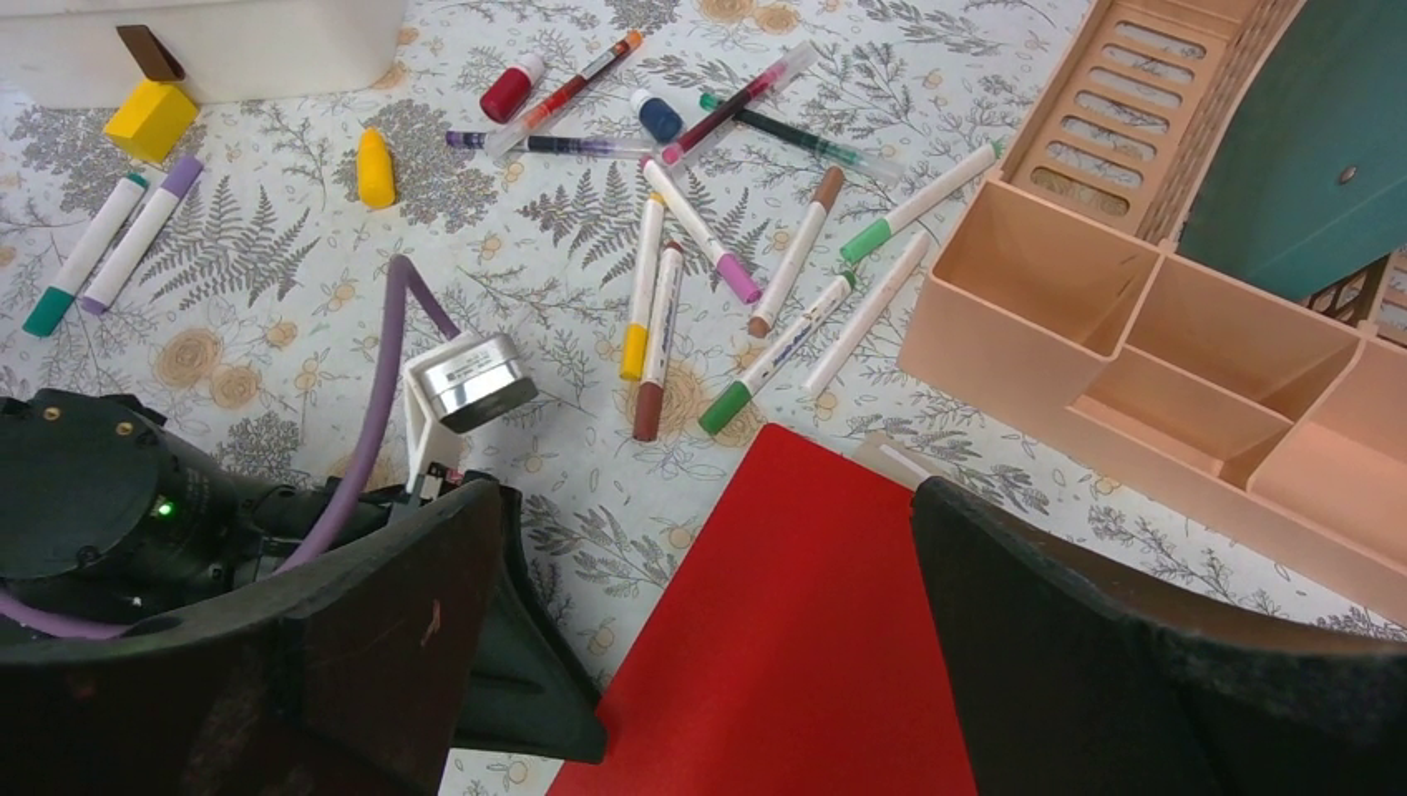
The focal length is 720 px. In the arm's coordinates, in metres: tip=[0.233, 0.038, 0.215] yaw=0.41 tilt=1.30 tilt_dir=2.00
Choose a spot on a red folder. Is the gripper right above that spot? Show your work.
Red folder: pixel (778, 695)
Going straight down, the gripper lands at: (745, 621)
Error right in the image ≈ 0.013 m
Error up in the image ≈ -0.031 m
Image right, in the arm's axes = (cos(yaw), sin(yaw)) = (cos(0.41), sin(0.41)) = (0.917, 0.399)
Image up, in the arm's axes = (-sin(yaw), cos(yaw)) = (-0.399, 0.917)
Move = error right · image right + error up · image up = 0.013 · (0.917, 0.399) + (-0.031) · (-0.399, 0.917) = (0.024, -0.023) m
Goal = tip + move = (0.233, 0.038) + (0.024, -0.023) = (0.257, 0.015) m
Length of the move = √(0.024² + (-0.023)²) = 0.033 m
Lined up (within 0.02 m)? 0.033 ≥ 0.02, so no
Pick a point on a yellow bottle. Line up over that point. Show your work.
Yellow bottle: pixel (374, 156)
Going straight down, the gripper lands at: (745, 621)
Error right in the image ≈ -0.231 m
Error up in the image ≈ 0.292 m
Image right, in the arm's axes = (cos(yaw), sin(yaw)) = (cos(0.41), sin(0.41)) = (0.917, 0.399)
Image up, in the arm's axes = (-sin(yaw), cos(yaw)) = (-0.399, 0.917)
Move = error right · image right + error up · image up = -0.231 · (0.917, 0.399) + 0.292 · (-0.399, 0.917) = (-0.328, 0.176) m
Goal = tip + move = (0.233, 0.038) + (-0.328, 0.176) = (-0.095, 0.214) m
Length of the move = √((-0.328)² + 0.176²) = 0.372 m
Lined up before moving (within 0.02 m)? 0.372 ≥ 0.02, so no
